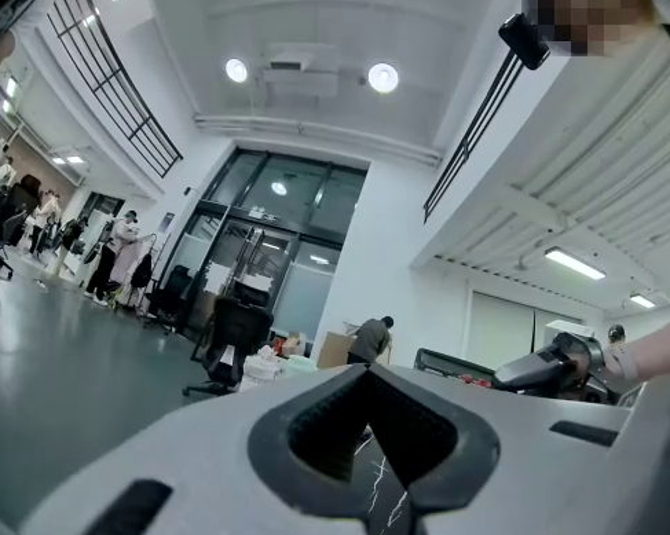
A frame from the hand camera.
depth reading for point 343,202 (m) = 4.1
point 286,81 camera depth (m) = 3.3
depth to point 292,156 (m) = 4.5
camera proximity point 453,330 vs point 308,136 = point 453,330
